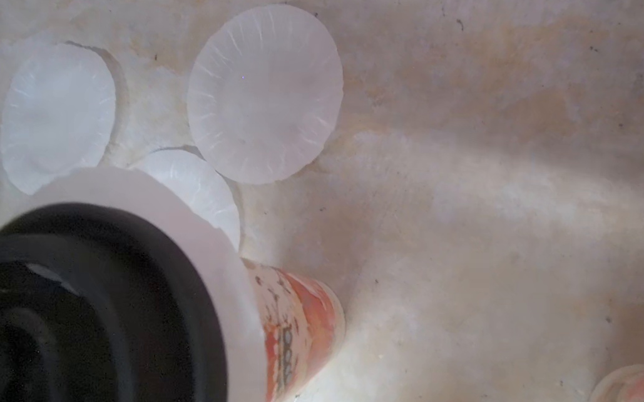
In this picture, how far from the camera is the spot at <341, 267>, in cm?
Roughly 27.6cm from the viewpoint.
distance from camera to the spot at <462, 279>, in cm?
I'd say 25.1cm.
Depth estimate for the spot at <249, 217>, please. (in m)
It's roughly 0.302m from the lens.
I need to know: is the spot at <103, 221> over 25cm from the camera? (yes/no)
no
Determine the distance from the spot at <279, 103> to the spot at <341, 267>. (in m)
It comes to 0.115m.
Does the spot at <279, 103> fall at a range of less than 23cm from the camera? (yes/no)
no
